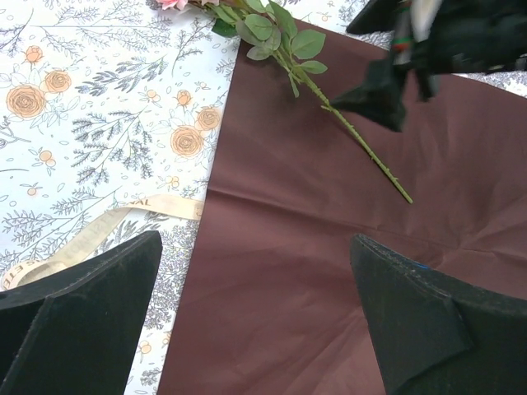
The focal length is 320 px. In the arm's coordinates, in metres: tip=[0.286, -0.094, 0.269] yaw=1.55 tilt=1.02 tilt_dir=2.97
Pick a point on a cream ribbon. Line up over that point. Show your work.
Cream ribbon: pixel (107, 222)
Going straight down, the gripper lands at: (208, 239)
Offset right in the image ≈ -0.113 m
Offset up in the image ≈ 0.019 m
Image right, in the arm's axes = (cos(yaw), sin(yaw)) = (cos(1.55), sin(1.55)) = (0.021, 1.000)
Image up, in the arm's axes = (-sin(yaw), cos(yaw)) = (-1.000, 0.021)
Move = offset right · image right + offset up · image up = -0.113 · (0.021, 1.000) + 0.019 · (-1.000, 0.021) = (-0.021, -0.113) m
New position = tip + move = (0.286, -0.094) + (-0.021, -0.113) = (0.265, -0.207) m
Length of the move = √((-0.021)² + (-0.113)²) = 0.115 m
Lined up to begin with (within 0.02 m)? 0.115 ≥ 0.02, so no
